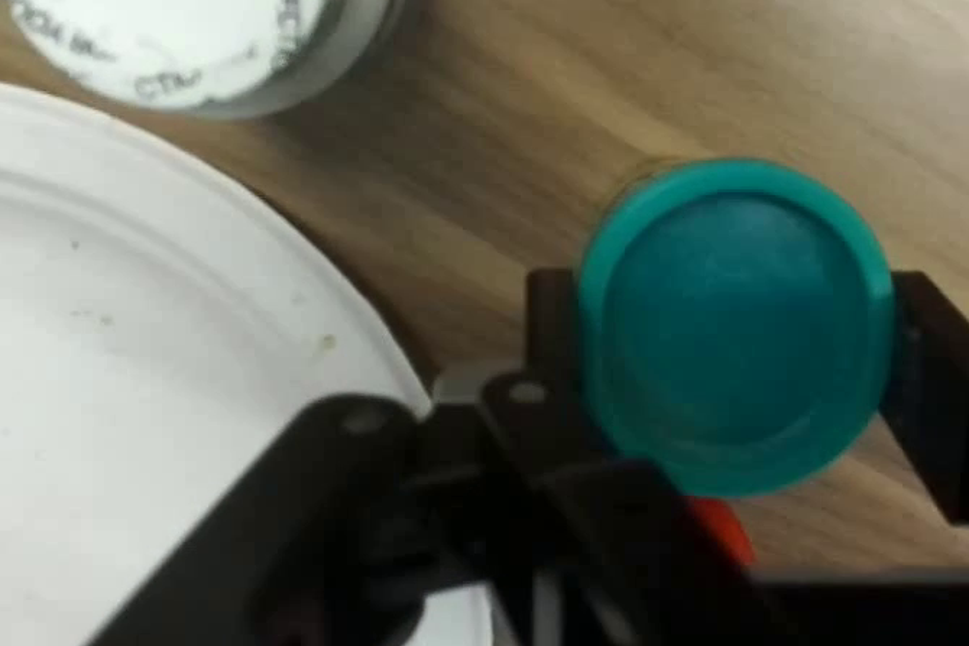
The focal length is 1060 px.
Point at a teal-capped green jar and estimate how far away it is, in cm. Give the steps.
Position in the image: (735, 279)
Edges: (736, 161), (736, 496)
Apparent span = 496 − 161 = 335 px
Physical span ≈ 5.0 cm
Depth = focal length × physical span ÷ apparent span = 1060 × 5.0 ÷ 335 = 15.8 cm
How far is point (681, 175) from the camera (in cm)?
15.9
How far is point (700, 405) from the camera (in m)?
0.164
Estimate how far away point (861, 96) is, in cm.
20.8
